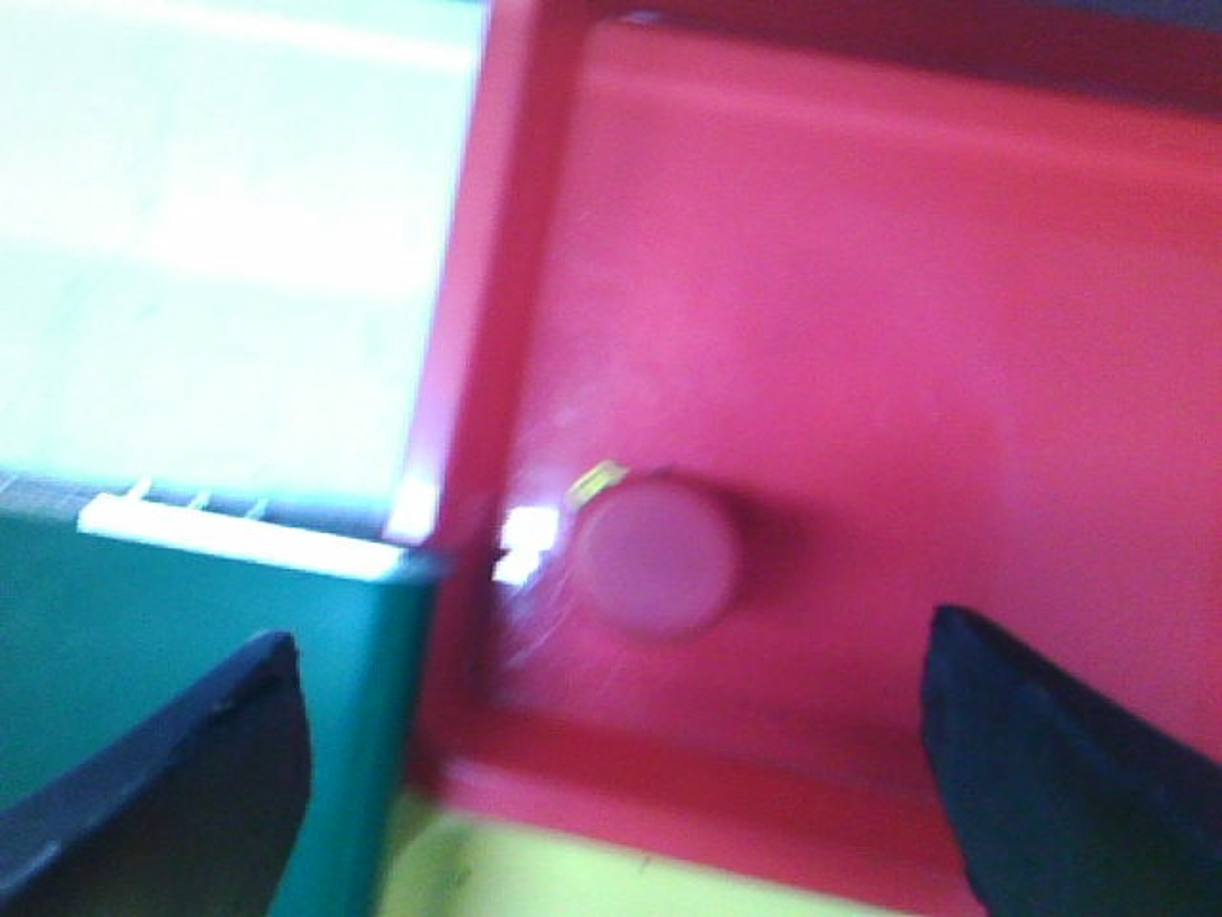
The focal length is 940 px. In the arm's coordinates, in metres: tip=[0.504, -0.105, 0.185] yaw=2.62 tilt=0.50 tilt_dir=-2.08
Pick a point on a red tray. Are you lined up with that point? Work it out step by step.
Red tray: pixel (833, 268)
Going straight down, the gripper lands at: (630, 644)
Offset right in the image ≈ 0.062 m
Offset up in the image ≈ 0.101 m
Image right, in the arm's axes = (cos(yaw), sin(yaw)) = (cos(2.62), sin(2.62)) = (-0.867, 0.498)
Image up, in the arm's axes = (-sin(yaw), cos(yaw)) = (-0.498, -0.867)
Move = offset right * image right + offset up * image up = 0.062 * (-0.867, 0.498) + 0.101 * (-0.498, -0.867) = (-0.104, -0.057) m
Target = tip + move = (0.504, -0.105) + (-0.104, -0.057) = (0.400, -0.162) m
Length of the move = sqrt((-0.104)^2 + (-0.057)^2) = 0.119 m
Lined up (within 0.02 m)? 0.119 >= 0.02, so no
